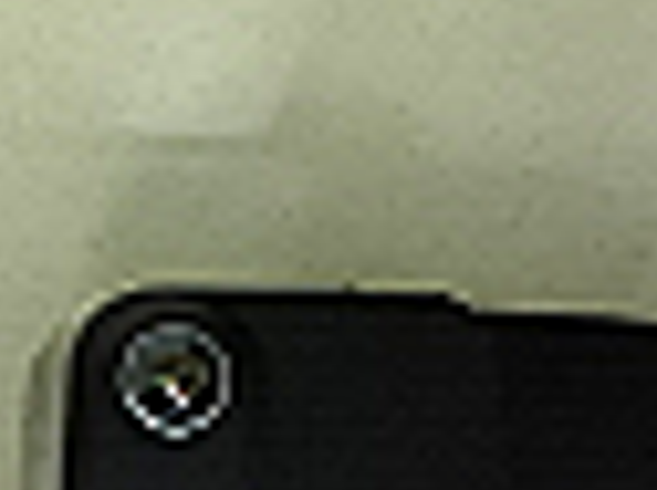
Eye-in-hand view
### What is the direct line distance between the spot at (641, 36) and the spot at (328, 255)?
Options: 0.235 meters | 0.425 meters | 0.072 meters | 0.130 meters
0.425 meters

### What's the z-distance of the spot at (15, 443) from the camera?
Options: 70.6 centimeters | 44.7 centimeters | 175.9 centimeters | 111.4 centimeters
70.6 centimeters

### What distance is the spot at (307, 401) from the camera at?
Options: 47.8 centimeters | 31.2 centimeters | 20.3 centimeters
47.8 centimeters

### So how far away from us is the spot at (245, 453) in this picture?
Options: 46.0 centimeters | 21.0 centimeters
46.0 centimeters

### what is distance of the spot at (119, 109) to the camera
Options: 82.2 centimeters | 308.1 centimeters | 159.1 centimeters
82.2 centimeters

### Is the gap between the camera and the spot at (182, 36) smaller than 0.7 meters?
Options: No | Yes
No

